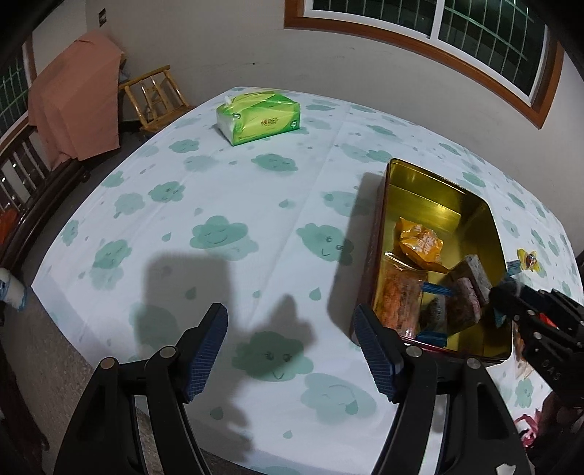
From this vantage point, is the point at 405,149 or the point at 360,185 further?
the point at 405,149

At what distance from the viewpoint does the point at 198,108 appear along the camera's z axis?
461 millimetres

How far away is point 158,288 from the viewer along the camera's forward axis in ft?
0.666

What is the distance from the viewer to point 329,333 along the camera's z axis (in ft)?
0.621

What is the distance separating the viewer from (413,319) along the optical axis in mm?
176

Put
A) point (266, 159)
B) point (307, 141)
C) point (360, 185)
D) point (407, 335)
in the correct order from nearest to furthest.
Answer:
point (407, 335), point (360, 185), point (266, 159), point (307, 141)

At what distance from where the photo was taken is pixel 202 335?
0.269ft

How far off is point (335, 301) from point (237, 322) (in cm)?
9.3

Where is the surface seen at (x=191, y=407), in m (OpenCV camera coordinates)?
(-0.086, 0.137, 0.143)

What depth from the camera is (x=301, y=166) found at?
318 mm

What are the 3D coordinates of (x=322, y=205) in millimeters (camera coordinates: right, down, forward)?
(39, -53, 274)

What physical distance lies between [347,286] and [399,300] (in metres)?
0.053

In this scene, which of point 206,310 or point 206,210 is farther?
point 206,210

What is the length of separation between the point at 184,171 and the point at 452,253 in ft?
1.327

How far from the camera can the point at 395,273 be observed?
208 mm

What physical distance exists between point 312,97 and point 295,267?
518mm

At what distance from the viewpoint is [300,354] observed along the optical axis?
0.584 feet

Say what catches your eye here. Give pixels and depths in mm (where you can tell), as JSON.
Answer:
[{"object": "wooden chair", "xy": [157, 99], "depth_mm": 1093}, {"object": "green tissue pack", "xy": [257, 117], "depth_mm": 328}, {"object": "tin", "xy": [489, 227]}]
